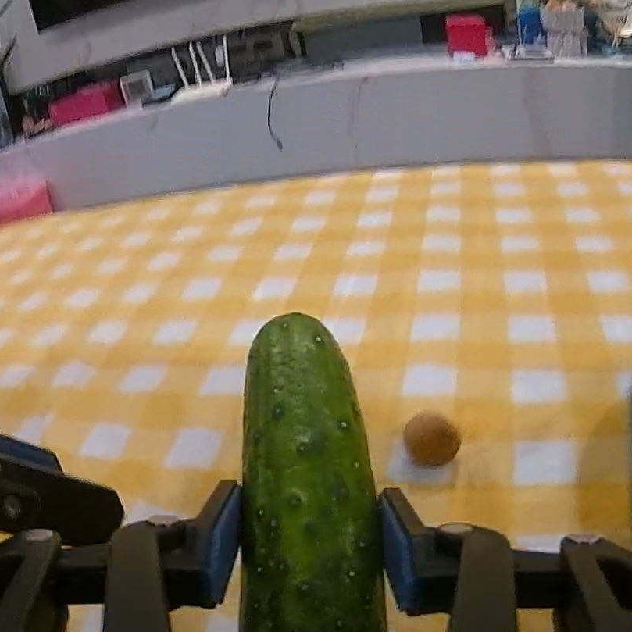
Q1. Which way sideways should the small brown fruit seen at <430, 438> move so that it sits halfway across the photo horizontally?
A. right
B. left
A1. B

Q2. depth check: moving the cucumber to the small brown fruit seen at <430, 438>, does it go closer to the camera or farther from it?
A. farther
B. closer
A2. A

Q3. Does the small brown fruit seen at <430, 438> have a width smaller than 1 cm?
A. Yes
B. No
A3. B

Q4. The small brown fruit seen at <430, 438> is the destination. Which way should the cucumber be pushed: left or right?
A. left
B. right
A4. B

